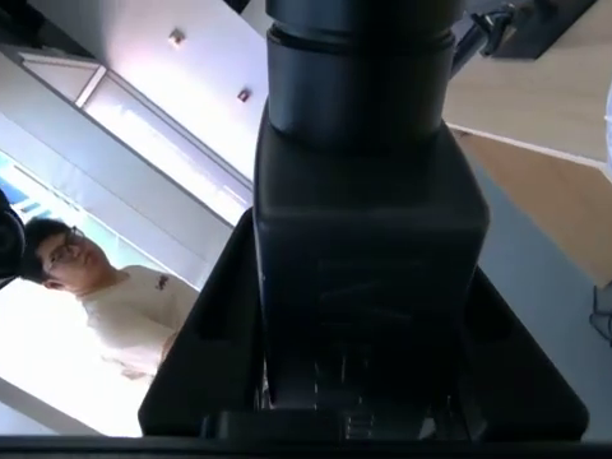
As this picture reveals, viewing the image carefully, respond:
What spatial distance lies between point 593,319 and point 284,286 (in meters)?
1.764

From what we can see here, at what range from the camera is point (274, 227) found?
0.203 feet

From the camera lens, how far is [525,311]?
5.684 ft

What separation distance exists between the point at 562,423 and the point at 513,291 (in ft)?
6.591

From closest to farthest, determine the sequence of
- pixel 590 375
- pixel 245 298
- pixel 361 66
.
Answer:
pixel 361 66 → pixel 245 298 → pixel 590 375

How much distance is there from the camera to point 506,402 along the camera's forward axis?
6.9cm

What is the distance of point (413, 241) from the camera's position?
63mm

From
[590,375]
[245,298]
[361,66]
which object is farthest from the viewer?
[590,375]

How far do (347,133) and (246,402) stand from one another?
4.7cm

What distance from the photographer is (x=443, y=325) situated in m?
0.074

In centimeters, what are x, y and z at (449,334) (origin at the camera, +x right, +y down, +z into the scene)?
(2.6, 1.9, 7.6)

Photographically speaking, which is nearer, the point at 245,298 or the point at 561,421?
the point at 561,421

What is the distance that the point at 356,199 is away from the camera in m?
0.063

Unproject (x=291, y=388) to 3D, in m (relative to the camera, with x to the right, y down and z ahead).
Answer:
(-0.003, 0.033, 0.086)

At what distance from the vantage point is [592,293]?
1526 millimetres

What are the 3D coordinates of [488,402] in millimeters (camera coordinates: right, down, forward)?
(30, 28, 69)

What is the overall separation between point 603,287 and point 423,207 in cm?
180.6

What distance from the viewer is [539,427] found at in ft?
0.214

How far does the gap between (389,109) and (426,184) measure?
0.51 inches

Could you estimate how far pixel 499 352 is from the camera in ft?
0.255

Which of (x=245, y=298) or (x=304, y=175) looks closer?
(x=304, y=175)

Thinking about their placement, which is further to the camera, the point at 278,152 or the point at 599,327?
the point at 599,327

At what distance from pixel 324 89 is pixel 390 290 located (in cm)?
3.4
